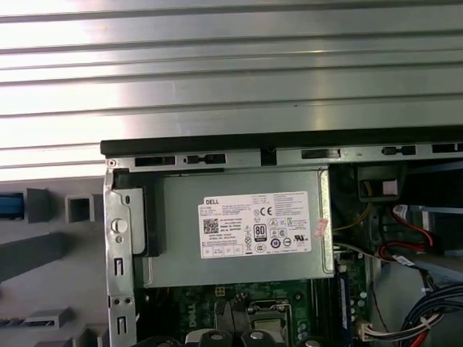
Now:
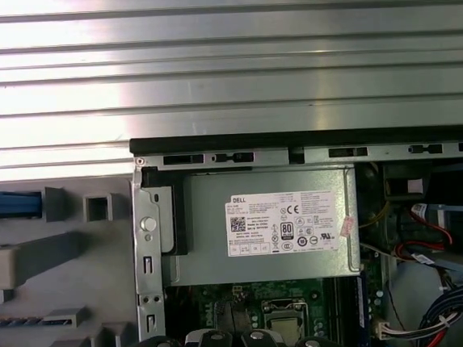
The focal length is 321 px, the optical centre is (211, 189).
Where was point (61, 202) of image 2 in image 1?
[45, 203]
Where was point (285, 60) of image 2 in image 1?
[270, 61]
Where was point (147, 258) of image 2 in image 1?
[118, 260]
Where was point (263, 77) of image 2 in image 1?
[247, 78]
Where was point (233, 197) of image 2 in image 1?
[206, 198]
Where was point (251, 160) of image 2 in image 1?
[223, 161]
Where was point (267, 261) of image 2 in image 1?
[242, 263]
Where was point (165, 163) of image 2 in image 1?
[136, 165]
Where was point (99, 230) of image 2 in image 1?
[82, 231]
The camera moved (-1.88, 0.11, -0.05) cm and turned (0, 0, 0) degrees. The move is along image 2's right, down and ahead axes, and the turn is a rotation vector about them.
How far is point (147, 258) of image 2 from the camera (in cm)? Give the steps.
In image 1: (118, 260)
Lens distortion: small
With the camera's turn undone = (118, 260) rotated by (0, 0, 0) degrees = (118, 260)
Disparity in x = 118 − 147 = -29 px
Pixels from centre = 118 − 211 = -93 px
Depth = (focal length × move right − pixels from centre × move ahead) / disparity = (321 × (-1.88) − (-93) × (-0.05)) / (-29) = (-603.48 − 4.65) / (-29) = -608.13 / (-29) = 21.0 cm
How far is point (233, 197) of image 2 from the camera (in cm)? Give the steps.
In image 1: (206, 198)
Lens distortion: small
With the camera's turn undone = (206, 198) rotated by (0, 0, 0) degrees = (206, 198)
Disparity in x = 206 − 233 = -27 px
Pixels from centre = 206 − 211 = -5 px
Depth = (focal length × move right − pixels from centre × move ahead) / disparity = (321 × (-1.88) − (-5) × (-0.05)) / (-27) = (-603.48 − 0.25) / (-27) = -603.73 / (-27) = 22.4 cm
